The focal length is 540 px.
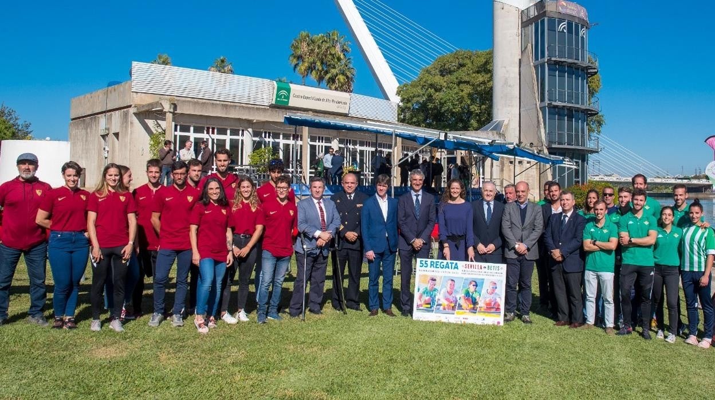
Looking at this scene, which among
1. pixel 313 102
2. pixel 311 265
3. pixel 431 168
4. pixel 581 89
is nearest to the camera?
pixel 311 265

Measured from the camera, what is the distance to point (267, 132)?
2312 cm

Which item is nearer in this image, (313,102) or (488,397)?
(488,397)

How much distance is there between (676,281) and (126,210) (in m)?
5.74

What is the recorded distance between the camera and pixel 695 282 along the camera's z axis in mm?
5586

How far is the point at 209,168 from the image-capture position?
13.5 metres

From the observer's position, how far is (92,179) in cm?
2341

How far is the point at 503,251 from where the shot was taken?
6.47m

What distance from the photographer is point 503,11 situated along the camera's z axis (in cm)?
3572

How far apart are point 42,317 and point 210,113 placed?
16.0m

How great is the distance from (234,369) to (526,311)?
3580 mm

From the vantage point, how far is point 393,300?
7.46 metres

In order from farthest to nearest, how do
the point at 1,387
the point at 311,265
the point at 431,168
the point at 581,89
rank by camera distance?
the point at 581,89, the point at 431,168, the point at 311,265, the point at 1,387

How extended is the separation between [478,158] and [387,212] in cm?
1643

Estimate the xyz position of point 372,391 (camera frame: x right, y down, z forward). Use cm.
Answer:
(11, 143, 400)

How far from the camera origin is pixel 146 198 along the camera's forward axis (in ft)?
19.1

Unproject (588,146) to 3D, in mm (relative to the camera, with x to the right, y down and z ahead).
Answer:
(15712, -3641, 36438)

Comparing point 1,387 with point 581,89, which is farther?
point 581,89

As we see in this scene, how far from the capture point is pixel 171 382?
4.07 meters

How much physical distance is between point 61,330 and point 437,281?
4000mm

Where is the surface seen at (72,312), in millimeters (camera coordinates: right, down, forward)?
(-2872, 1134, 5402)

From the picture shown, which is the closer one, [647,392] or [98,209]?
[647,392]

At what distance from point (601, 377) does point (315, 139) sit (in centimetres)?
2084
